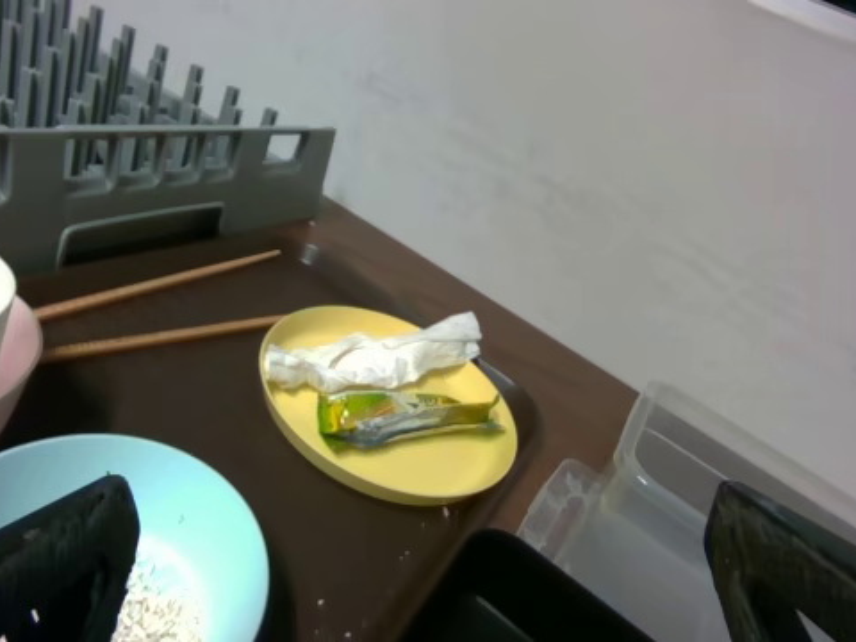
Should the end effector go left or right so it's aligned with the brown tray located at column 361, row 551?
left
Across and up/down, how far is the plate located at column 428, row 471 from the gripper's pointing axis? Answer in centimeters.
0.8 centimeters right; 16.6 centimeters down
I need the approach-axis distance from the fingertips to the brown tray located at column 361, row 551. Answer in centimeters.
14.9 centimeters
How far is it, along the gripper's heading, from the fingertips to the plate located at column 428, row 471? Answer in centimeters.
21.8 centimeters
